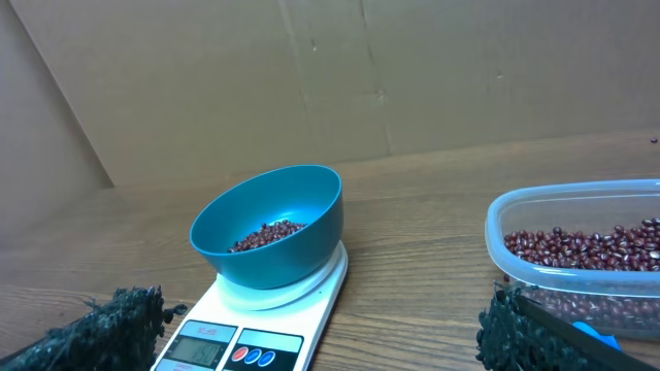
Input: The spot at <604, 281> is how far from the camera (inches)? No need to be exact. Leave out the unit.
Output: 8
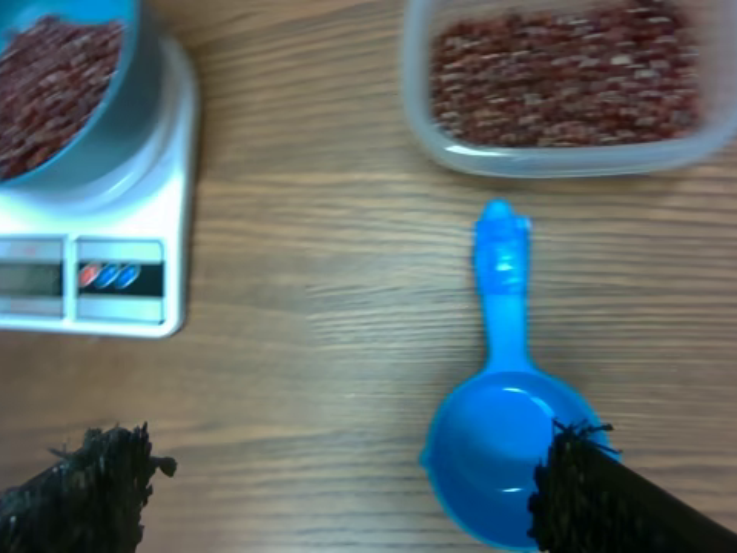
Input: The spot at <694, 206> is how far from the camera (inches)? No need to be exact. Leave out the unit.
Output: 12
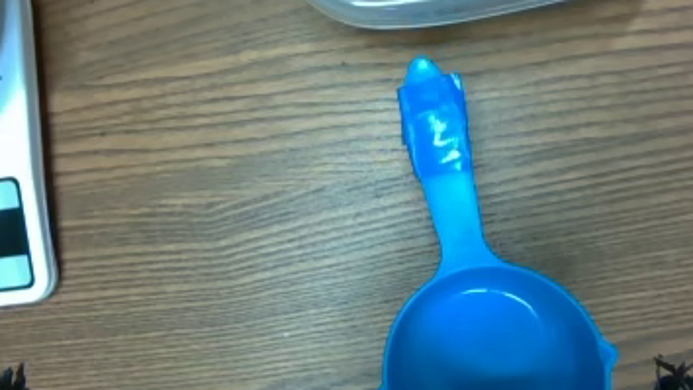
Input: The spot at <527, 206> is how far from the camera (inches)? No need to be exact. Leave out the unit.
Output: 12
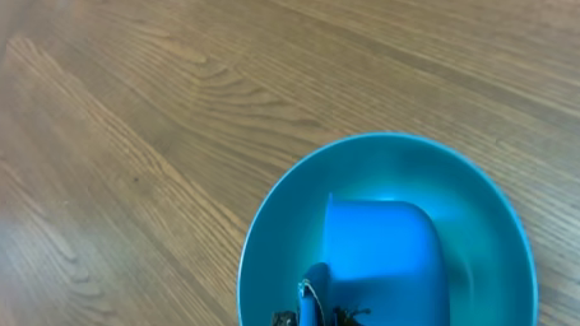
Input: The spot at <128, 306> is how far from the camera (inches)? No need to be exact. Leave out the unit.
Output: 18
